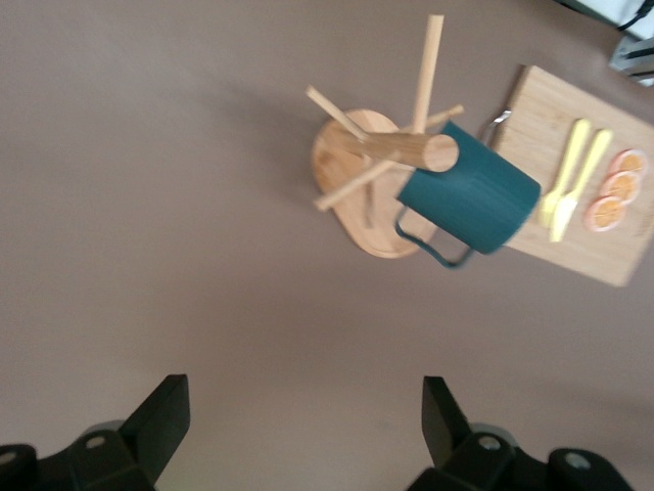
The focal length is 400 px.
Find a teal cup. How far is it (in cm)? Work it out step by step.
Pixel: (480, 199)
Endpoints: (415, 171), (510, 237)
Size in pixels = sqrt((510 - 415)^2 + (237 - 171)^2) = 116 px
Physical size ≈ 9.4 cm
Distance = focal length * physical size / size in pixels = 400 * 9.4 / 116 = 32.4 cm
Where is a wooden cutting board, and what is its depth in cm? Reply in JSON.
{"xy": [546, 104], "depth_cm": 54.8}
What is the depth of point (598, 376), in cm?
73.1
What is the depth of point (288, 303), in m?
0.582
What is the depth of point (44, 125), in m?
0.464
